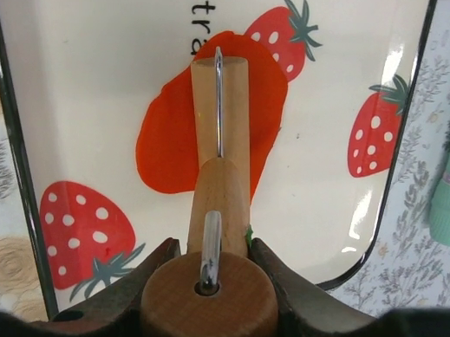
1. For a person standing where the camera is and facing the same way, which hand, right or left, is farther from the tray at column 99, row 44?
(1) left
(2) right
2
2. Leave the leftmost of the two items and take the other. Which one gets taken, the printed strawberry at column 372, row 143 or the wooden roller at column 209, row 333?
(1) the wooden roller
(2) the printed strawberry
2
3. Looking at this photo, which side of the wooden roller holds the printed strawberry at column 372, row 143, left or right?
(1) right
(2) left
1
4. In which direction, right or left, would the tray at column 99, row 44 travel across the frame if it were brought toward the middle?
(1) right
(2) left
1
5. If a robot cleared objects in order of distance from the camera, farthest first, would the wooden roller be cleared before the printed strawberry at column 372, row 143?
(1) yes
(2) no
2
